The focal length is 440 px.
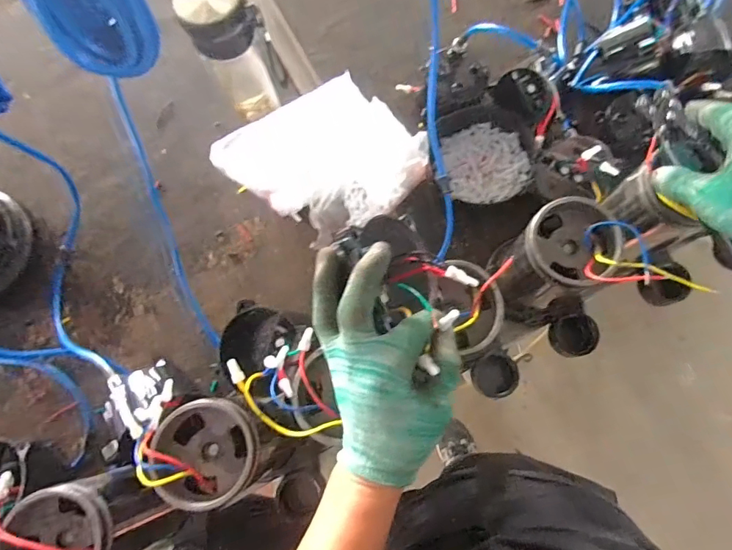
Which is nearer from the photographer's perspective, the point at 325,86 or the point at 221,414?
the point at 221,414

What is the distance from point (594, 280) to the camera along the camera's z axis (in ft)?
1.293

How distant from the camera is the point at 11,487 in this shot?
16.18 inches

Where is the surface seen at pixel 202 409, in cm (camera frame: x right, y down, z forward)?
(-14.3, 12.0, 40.4)

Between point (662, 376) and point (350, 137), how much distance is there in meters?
1.137

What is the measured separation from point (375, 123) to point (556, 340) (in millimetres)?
369

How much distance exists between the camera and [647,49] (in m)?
0.547

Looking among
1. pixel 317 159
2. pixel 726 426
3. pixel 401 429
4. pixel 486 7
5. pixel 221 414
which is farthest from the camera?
pixel 726 426

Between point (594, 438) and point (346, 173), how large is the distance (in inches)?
43.32

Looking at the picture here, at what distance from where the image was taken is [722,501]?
1.067 m

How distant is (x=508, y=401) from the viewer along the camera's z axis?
1275 mm

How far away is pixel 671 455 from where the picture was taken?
114.8 centimetres

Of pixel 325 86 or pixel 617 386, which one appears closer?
pixel 325 86

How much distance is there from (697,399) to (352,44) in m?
1.235

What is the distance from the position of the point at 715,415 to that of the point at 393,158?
1160 mm

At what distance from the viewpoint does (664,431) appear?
1.165 meters

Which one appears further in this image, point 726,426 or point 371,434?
point 726,426

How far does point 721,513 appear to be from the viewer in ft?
3.483

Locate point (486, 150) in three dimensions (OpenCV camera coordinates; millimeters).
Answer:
(174, -176, 622)

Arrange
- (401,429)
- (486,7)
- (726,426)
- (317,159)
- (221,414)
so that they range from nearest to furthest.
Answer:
(401,429), (221,414), (317,159), (486,7), (726,426)

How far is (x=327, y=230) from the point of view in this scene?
581 mm

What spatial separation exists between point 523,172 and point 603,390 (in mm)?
943

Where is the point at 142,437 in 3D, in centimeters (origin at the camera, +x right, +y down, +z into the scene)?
(-19.8, 14.7, 41.3)
